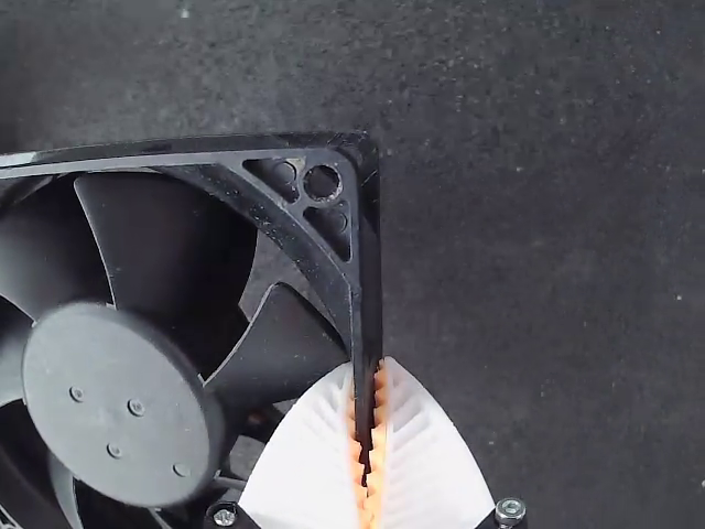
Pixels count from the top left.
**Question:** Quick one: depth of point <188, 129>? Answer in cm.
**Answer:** 19.7

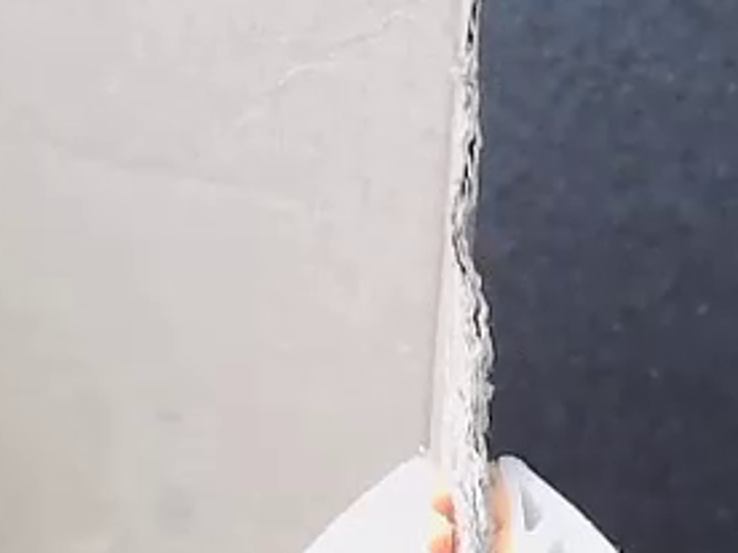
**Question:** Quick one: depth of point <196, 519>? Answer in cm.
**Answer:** 20.2

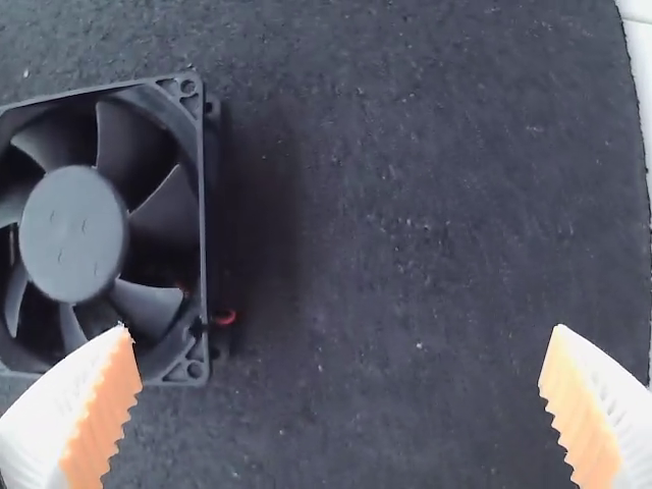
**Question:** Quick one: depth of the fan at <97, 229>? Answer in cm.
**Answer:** 15.9

